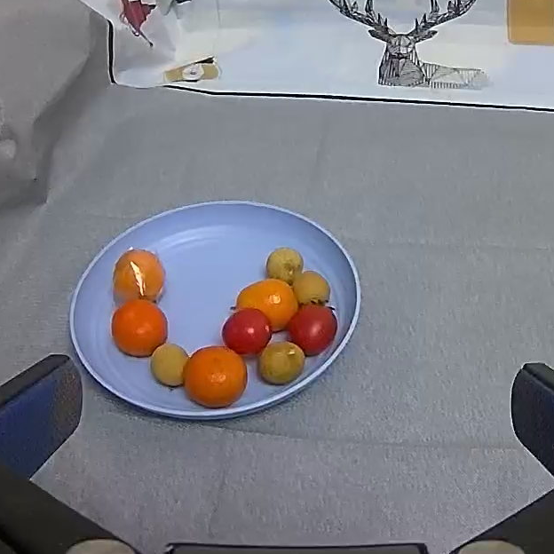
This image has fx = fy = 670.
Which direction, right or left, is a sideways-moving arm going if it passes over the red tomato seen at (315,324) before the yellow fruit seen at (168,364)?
left
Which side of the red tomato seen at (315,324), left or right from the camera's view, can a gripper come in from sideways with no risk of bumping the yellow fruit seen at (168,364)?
right
